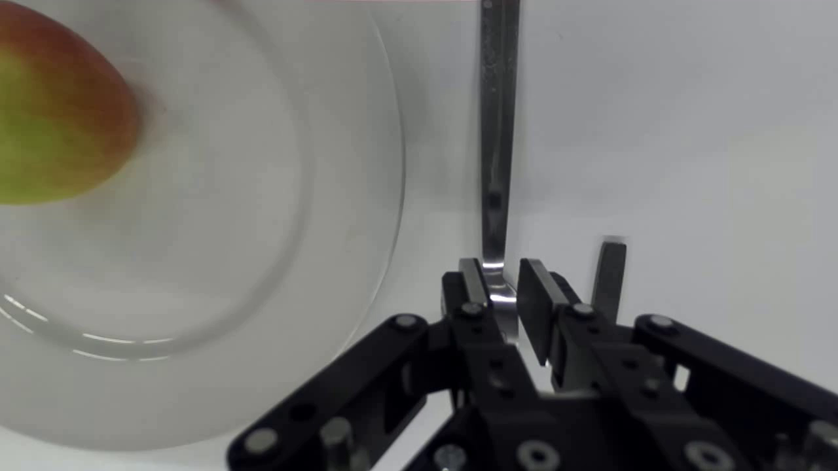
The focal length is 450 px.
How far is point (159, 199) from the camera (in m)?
0.20
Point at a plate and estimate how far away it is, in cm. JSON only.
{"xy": [190, 279], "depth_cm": 20.2}
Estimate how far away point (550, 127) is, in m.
0.19
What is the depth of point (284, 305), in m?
0.19
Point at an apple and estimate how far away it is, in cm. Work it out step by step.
Position in the image: (68, 103)
Edge pixels: (70, 29), (70, 197)
Size in pixels = 197 − 29 = 168 px
Physical size ≈ 5.8 cm
Distance = focal length × physical size ÷ size in pixels = 450 × 5.8 ÷ 168 = 15.5 cm
